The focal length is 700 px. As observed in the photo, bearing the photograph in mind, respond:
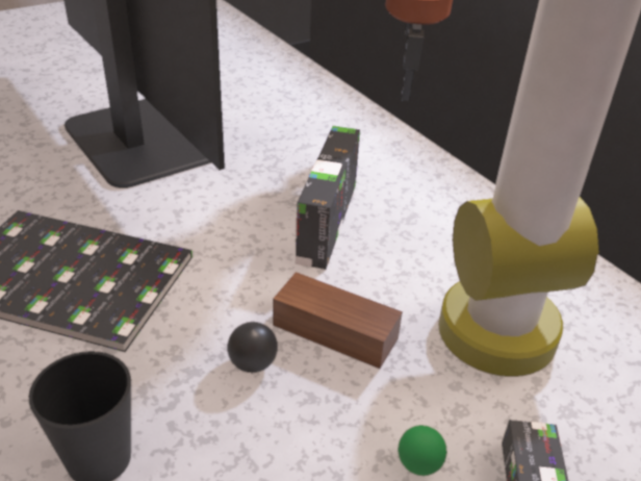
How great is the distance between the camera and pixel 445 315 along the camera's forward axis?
72.7cm

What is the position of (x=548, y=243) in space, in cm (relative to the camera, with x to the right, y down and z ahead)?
(20.7, 0.2, 63.2)

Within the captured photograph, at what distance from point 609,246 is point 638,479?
2.380 ft

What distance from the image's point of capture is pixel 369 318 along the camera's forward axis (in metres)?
0.708

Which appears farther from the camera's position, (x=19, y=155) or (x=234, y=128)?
(x=234, y=128)

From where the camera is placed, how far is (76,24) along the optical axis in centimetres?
111.1

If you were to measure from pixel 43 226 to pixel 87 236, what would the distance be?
2.42 inches

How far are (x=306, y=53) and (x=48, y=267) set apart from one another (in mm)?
1524

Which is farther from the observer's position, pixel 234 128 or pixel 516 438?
pixel 234 128

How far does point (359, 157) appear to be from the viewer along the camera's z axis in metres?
1.032

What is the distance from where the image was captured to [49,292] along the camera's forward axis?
2.490 ft

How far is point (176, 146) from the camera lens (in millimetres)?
1017

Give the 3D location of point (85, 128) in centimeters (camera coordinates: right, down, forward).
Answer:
(-35.2, -16.8, 104.7)

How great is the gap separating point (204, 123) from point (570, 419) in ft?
1.654

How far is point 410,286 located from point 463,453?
227 millimetres

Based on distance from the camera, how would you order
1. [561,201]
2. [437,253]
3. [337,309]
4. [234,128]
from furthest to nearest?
[234,128] → [437,253] → [337,309] → [561,201]

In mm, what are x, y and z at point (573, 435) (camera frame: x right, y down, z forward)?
(237, 183, 653)

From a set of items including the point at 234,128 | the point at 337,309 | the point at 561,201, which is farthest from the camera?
the point at 234,128

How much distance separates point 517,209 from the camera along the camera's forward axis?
0.618 m

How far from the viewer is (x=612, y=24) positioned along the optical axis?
0.506 metres

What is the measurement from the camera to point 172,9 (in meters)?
0.780

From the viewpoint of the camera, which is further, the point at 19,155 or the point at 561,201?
the point at 19,155

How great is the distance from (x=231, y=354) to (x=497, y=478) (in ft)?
0.882
